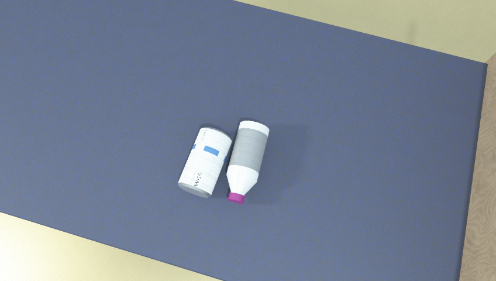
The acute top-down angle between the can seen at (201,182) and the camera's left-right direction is 70°.
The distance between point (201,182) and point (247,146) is 0.109 m.
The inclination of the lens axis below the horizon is 71°.
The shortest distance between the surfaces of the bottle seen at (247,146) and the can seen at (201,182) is 0.006 m.
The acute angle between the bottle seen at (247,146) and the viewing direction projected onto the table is 13°.
